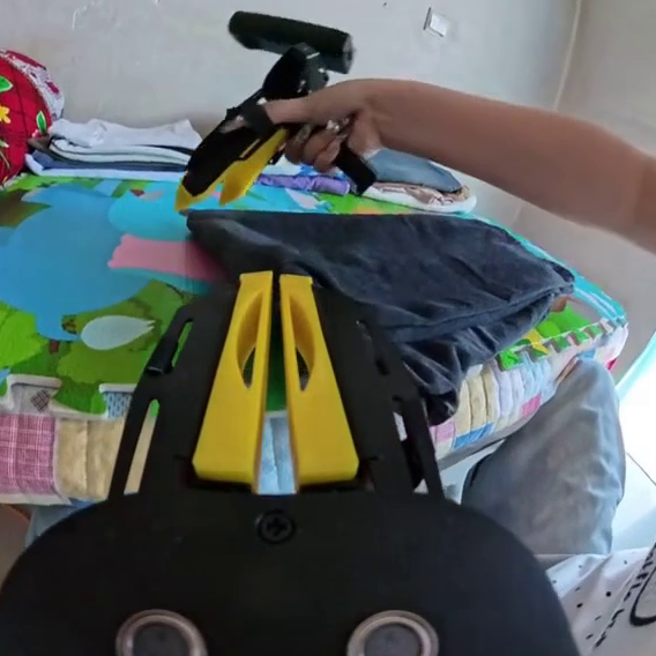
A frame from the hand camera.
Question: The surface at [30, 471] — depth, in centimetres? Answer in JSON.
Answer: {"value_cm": 20.0}

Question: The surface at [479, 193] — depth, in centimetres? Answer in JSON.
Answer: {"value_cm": 180.4}

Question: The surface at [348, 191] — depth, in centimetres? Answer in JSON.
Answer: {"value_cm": 97.8}

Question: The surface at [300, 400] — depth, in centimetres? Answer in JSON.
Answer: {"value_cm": 7.9}

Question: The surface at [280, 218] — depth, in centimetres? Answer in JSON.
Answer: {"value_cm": 55.3}

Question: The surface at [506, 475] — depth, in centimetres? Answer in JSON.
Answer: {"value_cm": 58.8}

